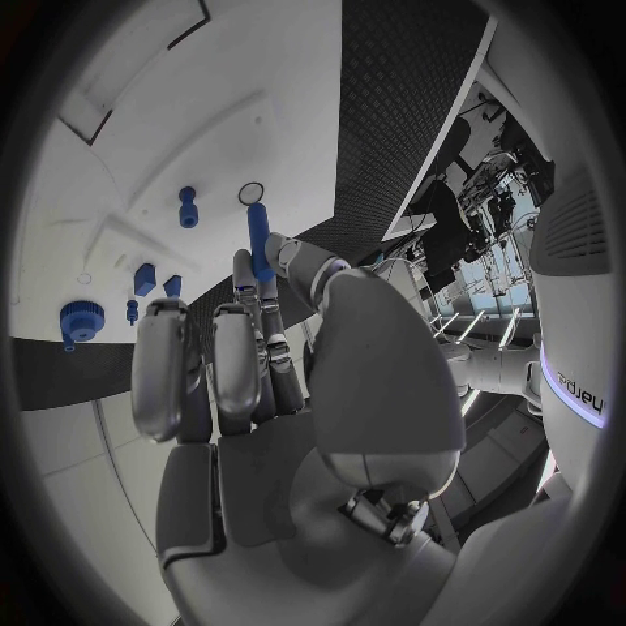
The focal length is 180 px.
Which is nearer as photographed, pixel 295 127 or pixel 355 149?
pixel 295 127

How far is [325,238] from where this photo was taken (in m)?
0.292

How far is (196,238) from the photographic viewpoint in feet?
0.455

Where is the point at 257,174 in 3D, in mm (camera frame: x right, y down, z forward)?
(-41, -89, 120)

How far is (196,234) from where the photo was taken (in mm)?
135

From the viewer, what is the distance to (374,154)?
159mm

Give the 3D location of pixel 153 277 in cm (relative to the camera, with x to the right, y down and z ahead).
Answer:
(-15.1, -2.8, 12.9)

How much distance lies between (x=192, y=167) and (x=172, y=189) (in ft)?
0.065

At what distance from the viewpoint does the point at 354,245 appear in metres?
0.393

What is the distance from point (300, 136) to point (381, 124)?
87mm

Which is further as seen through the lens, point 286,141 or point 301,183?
point 301,183

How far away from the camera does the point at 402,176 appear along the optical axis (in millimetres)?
213

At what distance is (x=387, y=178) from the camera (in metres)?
0.207

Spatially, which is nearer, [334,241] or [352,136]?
[352,136]

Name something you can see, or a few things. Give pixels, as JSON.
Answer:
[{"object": "slim blue peg", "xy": [260, 238]}]

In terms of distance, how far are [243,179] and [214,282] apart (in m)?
0.150

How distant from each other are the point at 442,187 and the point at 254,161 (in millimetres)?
1430

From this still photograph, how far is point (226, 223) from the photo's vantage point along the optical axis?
0.479ft
